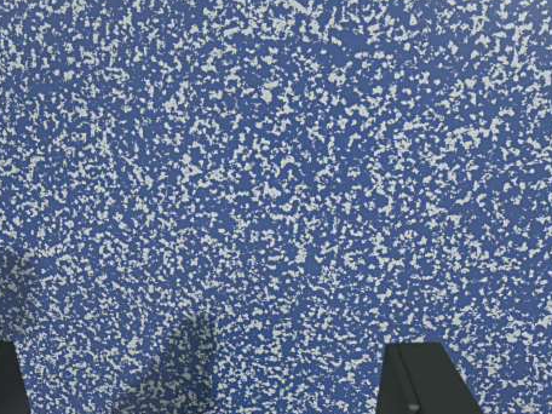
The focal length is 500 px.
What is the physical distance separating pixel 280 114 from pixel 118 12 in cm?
7.6

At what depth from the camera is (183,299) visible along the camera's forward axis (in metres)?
0.228

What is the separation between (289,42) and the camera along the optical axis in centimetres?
19.1

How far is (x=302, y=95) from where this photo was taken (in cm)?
19.6

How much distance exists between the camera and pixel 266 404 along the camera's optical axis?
24.0 cm

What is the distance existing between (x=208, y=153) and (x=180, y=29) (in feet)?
0.163

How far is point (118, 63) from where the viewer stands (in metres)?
0.199

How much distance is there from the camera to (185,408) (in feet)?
0.807

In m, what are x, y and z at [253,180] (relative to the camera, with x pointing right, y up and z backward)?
(-0.009, 0.011, -0.208)

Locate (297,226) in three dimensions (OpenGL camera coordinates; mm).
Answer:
(9, -8, -212)

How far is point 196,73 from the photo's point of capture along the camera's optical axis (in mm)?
197

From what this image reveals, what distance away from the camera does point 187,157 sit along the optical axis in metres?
0.208

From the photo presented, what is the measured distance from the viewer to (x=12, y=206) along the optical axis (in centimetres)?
22.3

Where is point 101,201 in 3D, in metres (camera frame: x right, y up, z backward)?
(-0.078, 0.002, -0.218)
